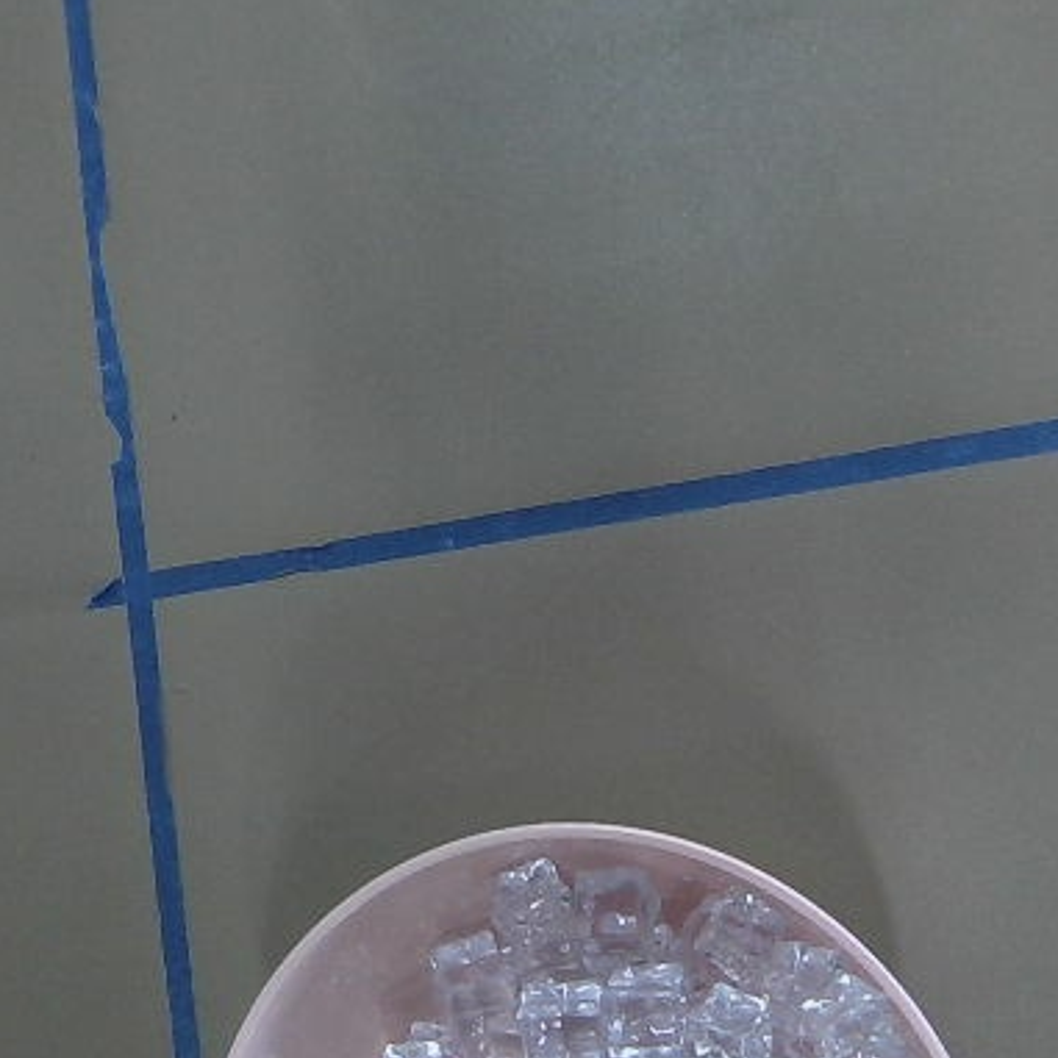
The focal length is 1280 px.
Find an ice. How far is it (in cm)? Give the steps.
Location: (731, 931)
Edge pixels: (689, 922), (769, 954)
Size in pixels = √((769 − 689)² + (954 − 922)²) = 86 px
Actual size ≈ 2.6 cm
Depth = focal length × actual size ÷ size in pixels = 1280 × 2.6 ÷ 86 = 38.7 cm
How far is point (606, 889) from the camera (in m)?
0.386
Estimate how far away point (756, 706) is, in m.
0.416
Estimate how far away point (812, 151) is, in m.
0.425
